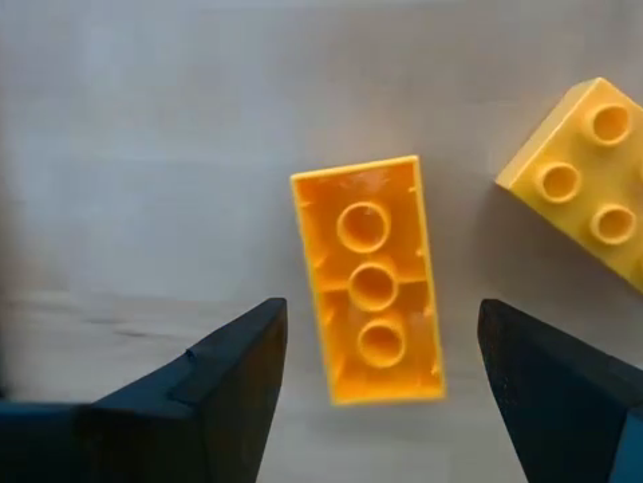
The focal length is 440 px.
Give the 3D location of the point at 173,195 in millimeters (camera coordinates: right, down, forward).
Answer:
(-48, -15, 144)

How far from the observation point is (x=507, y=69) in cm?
11.5

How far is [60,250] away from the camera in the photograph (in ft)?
0.52

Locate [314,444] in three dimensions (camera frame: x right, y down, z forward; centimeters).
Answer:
(-0.2, 7.2, 15.3)

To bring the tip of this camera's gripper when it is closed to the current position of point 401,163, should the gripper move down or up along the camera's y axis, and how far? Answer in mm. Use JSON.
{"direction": "up", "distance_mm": 39}

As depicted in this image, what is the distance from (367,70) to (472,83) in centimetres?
2.9

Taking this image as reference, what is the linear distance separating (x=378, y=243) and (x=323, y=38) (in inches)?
2.42

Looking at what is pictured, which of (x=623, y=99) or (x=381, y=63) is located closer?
(x=623, y=99)

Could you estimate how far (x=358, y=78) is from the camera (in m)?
0.12

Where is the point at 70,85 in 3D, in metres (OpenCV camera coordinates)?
(-0.079, -0.050, 0.143)

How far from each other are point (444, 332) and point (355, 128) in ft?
0.22

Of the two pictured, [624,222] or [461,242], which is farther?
[461,242]

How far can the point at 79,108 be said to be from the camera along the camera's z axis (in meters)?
0.14

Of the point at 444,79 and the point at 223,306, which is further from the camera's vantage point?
the point at 223,306

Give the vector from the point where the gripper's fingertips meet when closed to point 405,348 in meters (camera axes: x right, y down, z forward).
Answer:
(0.005, 0.008, 0.007)

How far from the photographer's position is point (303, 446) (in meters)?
0.15

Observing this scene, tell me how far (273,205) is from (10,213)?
3.76 inches

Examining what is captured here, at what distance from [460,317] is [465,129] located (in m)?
0.06

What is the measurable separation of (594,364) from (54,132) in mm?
164

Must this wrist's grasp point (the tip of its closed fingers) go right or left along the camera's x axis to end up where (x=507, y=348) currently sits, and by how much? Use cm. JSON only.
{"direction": "right", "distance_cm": 2.2}

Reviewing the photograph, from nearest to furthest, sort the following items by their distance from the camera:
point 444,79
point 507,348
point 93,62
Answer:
point 507,348, point 444,79, point 93,62

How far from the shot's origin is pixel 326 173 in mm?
109

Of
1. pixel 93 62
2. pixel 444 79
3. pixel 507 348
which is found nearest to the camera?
pixel 507 348

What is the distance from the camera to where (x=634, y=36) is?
0.351 ft

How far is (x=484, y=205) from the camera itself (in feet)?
0.41

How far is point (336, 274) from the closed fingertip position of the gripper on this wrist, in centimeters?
1.9

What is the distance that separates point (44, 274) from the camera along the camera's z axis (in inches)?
6.30
